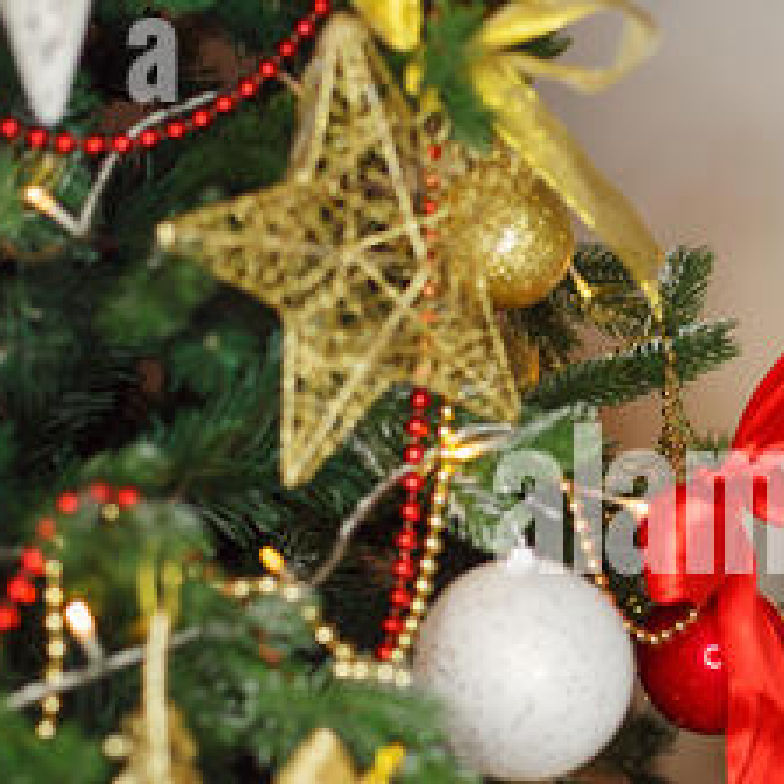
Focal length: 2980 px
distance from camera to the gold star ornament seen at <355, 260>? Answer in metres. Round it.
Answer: 1.07
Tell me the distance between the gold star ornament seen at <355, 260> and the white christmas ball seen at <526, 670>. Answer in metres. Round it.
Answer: 0.16
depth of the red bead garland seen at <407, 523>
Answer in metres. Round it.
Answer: 1.13
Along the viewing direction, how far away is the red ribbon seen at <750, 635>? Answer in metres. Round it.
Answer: 1.24
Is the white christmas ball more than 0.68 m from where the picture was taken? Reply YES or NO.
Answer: YES
